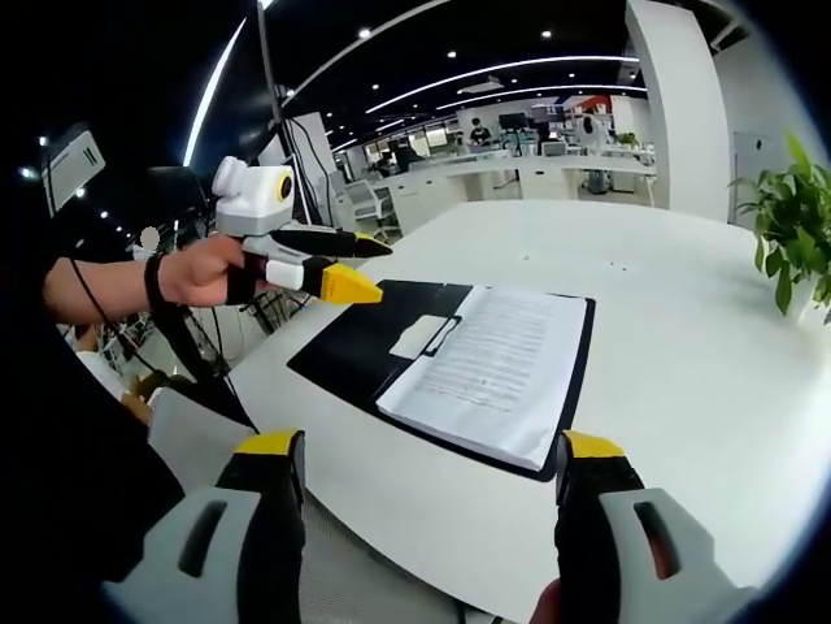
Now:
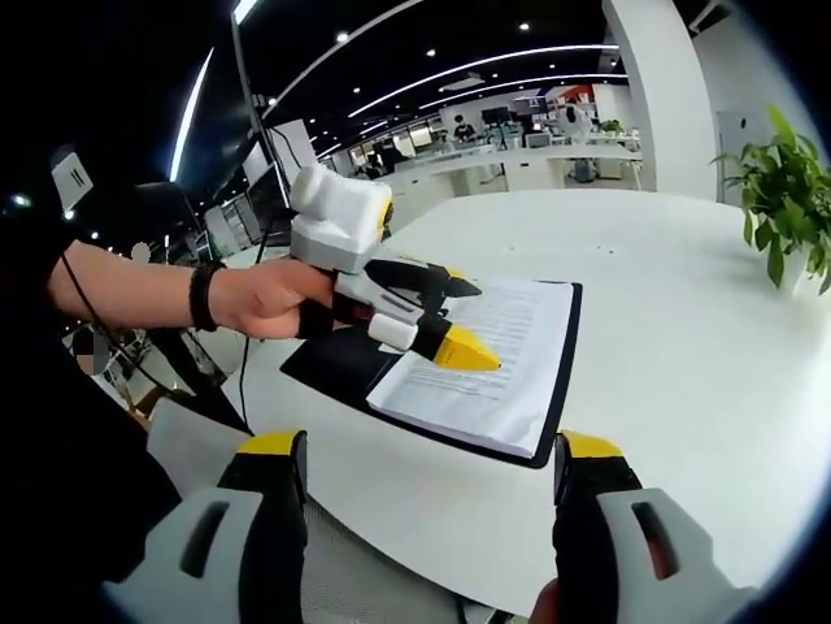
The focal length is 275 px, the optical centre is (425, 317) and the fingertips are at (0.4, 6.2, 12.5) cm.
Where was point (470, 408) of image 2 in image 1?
[481, 419]
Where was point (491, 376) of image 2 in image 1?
[503, 387]
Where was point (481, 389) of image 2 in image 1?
[492, 400]
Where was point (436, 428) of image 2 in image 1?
[446, 436]
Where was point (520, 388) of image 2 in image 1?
[531, 401]
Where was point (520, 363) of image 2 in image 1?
[532, 376]
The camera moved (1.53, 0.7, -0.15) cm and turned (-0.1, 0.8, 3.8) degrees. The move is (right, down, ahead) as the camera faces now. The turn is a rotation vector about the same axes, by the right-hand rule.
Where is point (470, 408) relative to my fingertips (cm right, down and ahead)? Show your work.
Match in image 1: (481, 419)
Lens distortion: too large to triangulate
Depth ≈ 28.3 cm
Right of the camera ≈ 4.8 cm
Down from the camera ≈ 9.8 cm
Offset = (right, down, depth) - fingertips = (4.8, 9.8, 28.3) - (0.4, 6.2, 12.5) = (4.4, 3.6, 15.8) cm
Between the fingers? no
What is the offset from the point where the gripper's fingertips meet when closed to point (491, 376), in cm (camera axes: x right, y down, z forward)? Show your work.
Match in image 1: (503, 387)
Lens distortion: too large to triangulate
Depth ≈ 31.3 cm
Right of the camera ≈ 7.7 cm
Down from the camera ≈ 6.9 cm
Offset = (right, down, depth) - fingertips = (7.7, 6.9, 31.3) - (0.4, 6.2, 12.5) = (7.3, 0.7, 18.8) cm
Between the fingers? no
